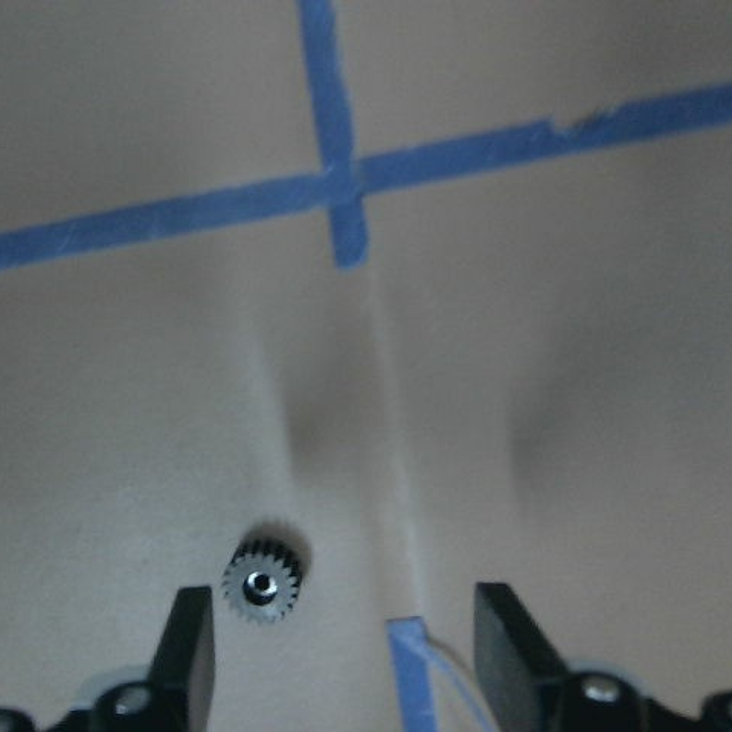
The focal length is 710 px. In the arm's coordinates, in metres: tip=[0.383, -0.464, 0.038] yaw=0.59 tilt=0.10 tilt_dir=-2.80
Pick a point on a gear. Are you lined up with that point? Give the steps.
Gear: at (261, 584)
Spot straight below the gripper: (346, 549)
Error right in the image ≈ -0.025 m
Error up in the image ≈ -0.010 m
Image right, in the arm's axes = (cos(yaw), sin(yaw)) = (cos(0.59), sin(0.59)) = (0.831, 0.556)
Image up, in the arm's axes = (-sin(yaw), cos(yaw)) = (-0.556, 0.831)
Move = error right × image right + error up × image up = -0.025 × (0.831, 0.556) + (-0.010) × (-0.556, 0.831) = (-0.015, -0.022) m
Target = tip + move = (0.383, -0.464) + (-0.015, -0.022) = (0.368, -0.486) m
Distance to move = √((-0.015)² + (-0.022)²) = 0.027 m
Lined up (within 0.02 m)? 0.027 ≥ 0.02, so no
